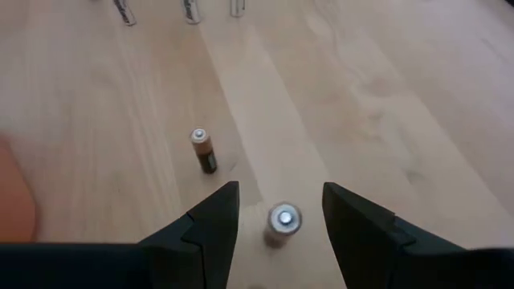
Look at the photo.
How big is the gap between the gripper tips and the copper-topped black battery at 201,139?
5.1 centimeters

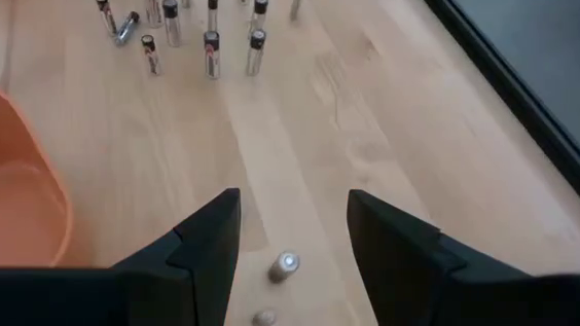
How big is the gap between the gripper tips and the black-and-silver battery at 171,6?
26.9 centimeters

